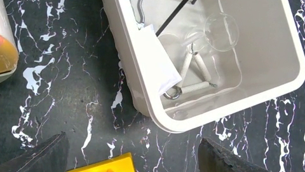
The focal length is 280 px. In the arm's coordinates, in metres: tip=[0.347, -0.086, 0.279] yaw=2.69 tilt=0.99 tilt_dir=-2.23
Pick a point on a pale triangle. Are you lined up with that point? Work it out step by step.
Pale triangle: at (196, 74)
Going straight down, the gripper lands at: (80, 132)
Offset right in the image ~ 0.186 m
Offset up in the image ~ 0.093 m
Image right, in the arm's axes = (cos(yaw), sin(yaw)) = (cos(2.69), sin(2.69)) = (-0.900, 0.436)
Image up, in the arm's axes = (-sin(yaw), cos(yaw)) = (-0.436, -0.900)
Move = offset right * image right + offset up * image up = 0.186 * (-0.900, 0.436) + 0.093 * (-0.436, -0.900) = (-0.208, -0.003) m
Target = tip + move = (0.347, -0.086) + (-0.208, -0.003) = (0.139, -0.089) m
Distance to move = sqrt((-0.208)**2 + (-0.003)**2) = 0.208 m
Lined up (within 0.02 m)? 0.208 >= 0.02, so no
